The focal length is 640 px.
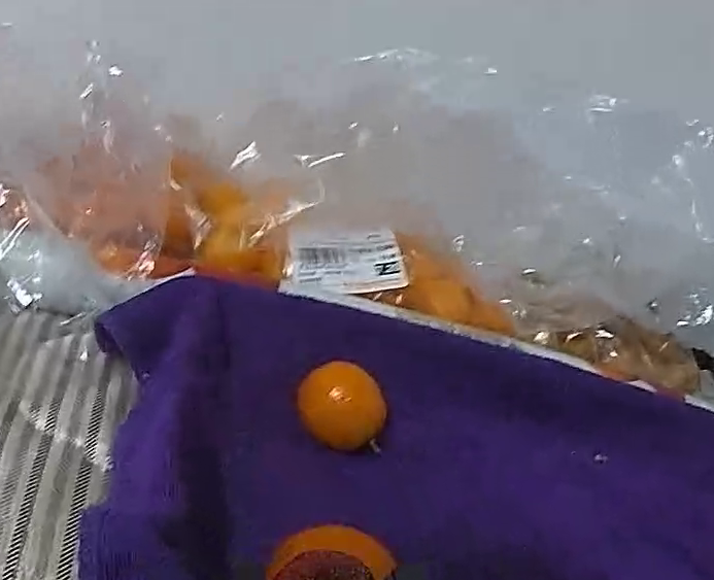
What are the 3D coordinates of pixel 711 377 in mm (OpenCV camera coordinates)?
(262, 52, 414)

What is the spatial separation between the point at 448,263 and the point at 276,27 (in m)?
0.166

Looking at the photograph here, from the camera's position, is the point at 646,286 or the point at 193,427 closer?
the point at 193,427

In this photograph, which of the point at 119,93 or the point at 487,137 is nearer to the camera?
the point at 119,93

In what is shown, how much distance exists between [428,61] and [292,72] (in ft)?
0.255

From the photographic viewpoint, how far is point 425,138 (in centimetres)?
35.0

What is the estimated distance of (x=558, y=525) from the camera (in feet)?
0.774

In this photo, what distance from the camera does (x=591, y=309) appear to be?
0.363m

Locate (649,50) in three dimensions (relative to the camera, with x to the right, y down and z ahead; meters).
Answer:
(0.195, -0.170, 0.376)

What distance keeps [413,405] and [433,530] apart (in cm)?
6.2

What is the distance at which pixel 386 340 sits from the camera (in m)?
0.261

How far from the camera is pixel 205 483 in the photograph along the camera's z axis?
0.573 ft

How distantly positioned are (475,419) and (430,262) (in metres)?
0.096

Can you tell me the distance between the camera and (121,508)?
0.137m

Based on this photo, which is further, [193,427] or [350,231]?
[350,231]

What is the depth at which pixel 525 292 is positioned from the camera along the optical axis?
0.347 m

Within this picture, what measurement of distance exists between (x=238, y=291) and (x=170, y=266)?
0.117 ft

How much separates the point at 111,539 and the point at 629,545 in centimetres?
21.5

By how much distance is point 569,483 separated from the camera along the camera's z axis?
0.263 metres

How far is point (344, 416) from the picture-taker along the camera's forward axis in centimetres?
22.1

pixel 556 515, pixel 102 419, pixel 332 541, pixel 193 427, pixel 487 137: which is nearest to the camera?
pixel 332 541

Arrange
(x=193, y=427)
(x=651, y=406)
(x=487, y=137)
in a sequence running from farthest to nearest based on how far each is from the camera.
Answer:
(x=487, y=137)
(x=651, y=406)
(x=193, y=427)

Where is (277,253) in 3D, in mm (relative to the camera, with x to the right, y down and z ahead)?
(-38, -18, 307)
